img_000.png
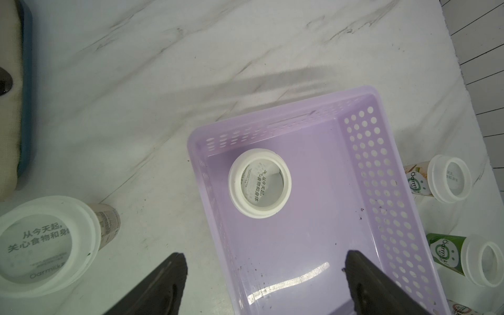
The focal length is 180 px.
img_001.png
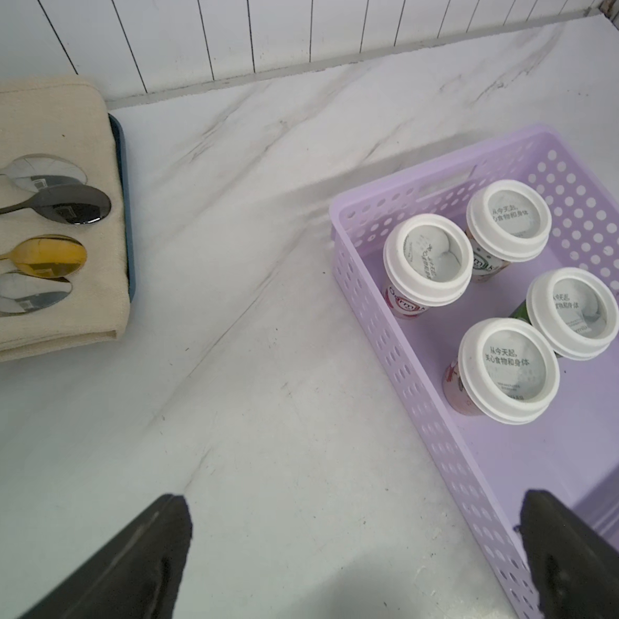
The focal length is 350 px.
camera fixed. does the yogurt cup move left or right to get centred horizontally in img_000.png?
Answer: Right
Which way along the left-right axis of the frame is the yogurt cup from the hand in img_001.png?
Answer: Right
